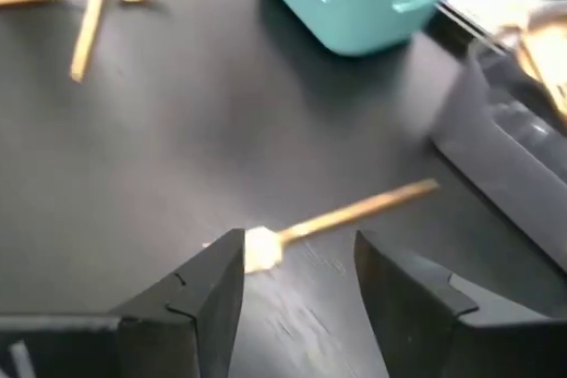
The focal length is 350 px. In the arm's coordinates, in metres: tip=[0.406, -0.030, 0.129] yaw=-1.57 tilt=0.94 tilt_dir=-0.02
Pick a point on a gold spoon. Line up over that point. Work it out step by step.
Gold spoon: at (565, 38)
Where the gripper would land: (281, 327)
Offset right in the picture ≈ 0.211 m
Offset up in the picture ≈ 0.190 m
Picture right, in the arm's axes = (cos(yaw), sin(yaw)) = (cos(-1.57), sin(-1.57)) = (0.001, -1.000)
Picture up, in the arm's axes = (-sin(yaw), cos(yaw)) = (1.000, 0.001)
Move = offset right · picture right + offset up · picture up = 0.211 · (0.001, -1.000) + 0.190 · (1.000, 0.001) = (0.190, -0.211) m
New position = tip + move = (0.406, -0.030) + (0.190, -0.211) = (0.596, -0.241) m
Length of the move = √(0.190² + (-0.211)²) = 0.284 m
Lined up to begin with (within 0.02 m)? 0.284 ≥ 0.02, so no
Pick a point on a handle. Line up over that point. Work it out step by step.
Handle: at (386, 199)
Where the gripper would land: (281, 327)
Offset right in the picture ≈ 0.081 m
Offset up in the picture ≈ 0.092 m
Picture right, in the arm's axes = (cos(yaw), sin(yaw)) = (cos(-1.57), sin(-1.57)) = (0.001, -1.000)
Picture up, in the arm's axes = (-sin(yaw), cos(yaw)) = (1.000, 0.001)
Move = offset right · picture right + offset up · picture up = 0.081 · (0.001, -1.000) + 0.092 · (1.000, 0.001) = (0.092, -0.081) m
New position = tip + move = (0.406, -0.030) + (0.092, -0.081) = (0.498, -0.111) m
Length of the move = √(0.092² + (-0.081)²) = 0.123 m
Lined up to begin with (within 0.02 m)? 0.123 ≥ 0.02, so no
